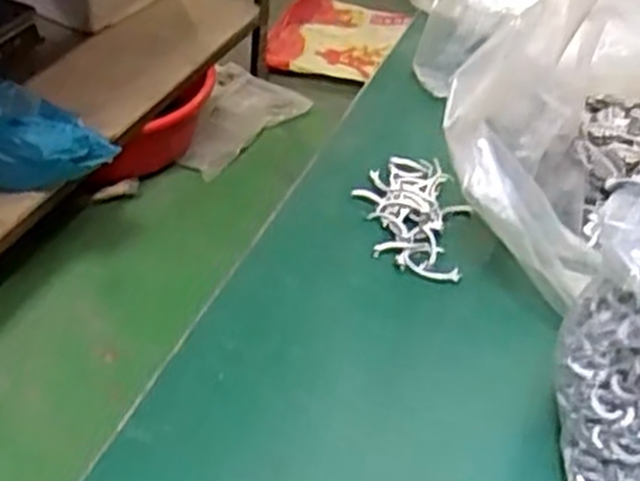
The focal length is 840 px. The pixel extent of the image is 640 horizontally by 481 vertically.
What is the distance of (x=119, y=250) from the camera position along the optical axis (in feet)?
4.753

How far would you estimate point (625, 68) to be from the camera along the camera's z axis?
0.542 m

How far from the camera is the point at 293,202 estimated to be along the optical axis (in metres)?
0.506

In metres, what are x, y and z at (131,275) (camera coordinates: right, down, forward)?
(-0.322, 0.061, 1.418)

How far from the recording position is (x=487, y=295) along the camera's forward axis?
1.505 ft

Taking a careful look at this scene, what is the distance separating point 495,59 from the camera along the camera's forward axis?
0.422 metres

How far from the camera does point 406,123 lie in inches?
22.16

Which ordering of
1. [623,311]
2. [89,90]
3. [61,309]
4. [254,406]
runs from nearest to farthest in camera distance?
[623,311] → [254,406] → [61,309] → [89,90]

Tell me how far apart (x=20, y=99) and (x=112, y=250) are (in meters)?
0.306

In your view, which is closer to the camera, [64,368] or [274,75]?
[64,368]

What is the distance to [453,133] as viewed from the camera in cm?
42.9

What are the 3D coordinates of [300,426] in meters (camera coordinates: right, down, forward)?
(-0.009, 0.083, 0.386)

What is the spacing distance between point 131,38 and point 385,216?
126.6cm

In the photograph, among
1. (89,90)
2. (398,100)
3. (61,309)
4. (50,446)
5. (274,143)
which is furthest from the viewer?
(274,143)

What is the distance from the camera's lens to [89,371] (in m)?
1.273

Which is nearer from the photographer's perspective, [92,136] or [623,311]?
[623,311]

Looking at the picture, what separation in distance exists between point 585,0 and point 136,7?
4.637 ft

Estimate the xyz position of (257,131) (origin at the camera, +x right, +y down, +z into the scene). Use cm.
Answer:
(-13.5, -23.4, 178.9)

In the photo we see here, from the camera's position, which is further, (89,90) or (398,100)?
(89,90)

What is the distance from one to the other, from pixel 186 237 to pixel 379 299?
43.77 inches

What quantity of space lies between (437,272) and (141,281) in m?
1.019

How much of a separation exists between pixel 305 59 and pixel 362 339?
1.611 metres

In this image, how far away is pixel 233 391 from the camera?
0.396 m
